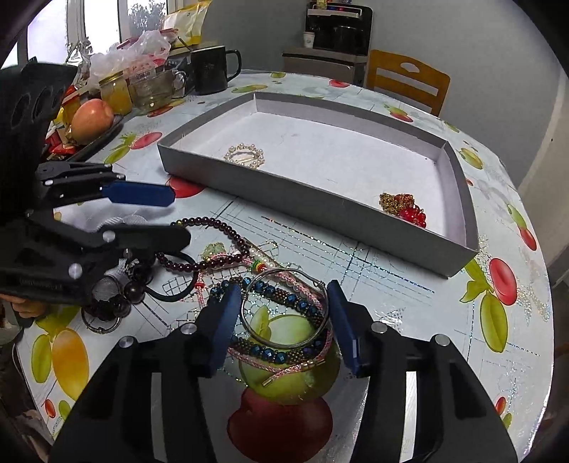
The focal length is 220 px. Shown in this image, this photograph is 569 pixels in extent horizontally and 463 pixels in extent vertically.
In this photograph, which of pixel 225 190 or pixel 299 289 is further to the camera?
pixel 225 190

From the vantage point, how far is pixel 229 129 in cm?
26.9

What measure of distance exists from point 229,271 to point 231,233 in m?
0.03

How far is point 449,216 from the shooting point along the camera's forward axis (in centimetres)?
16.4

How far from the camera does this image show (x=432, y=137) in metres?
0.21

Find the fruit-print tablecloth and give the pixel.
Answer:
[462,320]

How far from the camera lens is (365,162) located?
21.9cm

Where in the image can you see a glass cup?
(156,89)

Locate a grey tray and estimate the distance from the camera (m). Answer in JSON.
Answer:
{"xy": [284, 185], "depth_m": 0.145}

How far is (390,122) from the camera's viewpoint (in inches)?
9.24

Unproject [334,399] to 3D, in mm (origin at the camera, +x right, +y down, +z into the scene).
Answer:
(28, 88, 89)

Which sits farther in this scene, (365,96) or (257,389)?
(365,96)

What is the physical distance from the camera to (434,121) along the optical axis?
14.78 inches

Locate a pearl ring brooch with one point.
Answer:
[245, 155]

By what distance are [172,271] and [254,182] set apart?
0.286 ft

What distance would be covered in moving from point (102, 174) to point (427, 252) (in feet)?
0.81

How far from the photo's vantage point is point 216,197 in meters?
0.18

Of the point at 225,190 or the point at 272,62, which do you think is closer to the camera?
the point at 225,190

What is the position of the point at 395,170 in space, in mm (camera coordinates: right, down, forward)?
(126, -70, 213)

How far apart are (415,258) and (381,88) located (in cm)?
111.0

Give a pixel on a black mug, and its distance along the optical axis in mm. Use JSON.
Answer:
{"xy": [209, 69], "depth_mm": 364}

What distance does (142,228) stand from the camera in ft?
0.34

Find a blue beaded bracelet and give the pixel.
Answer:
(281,354)
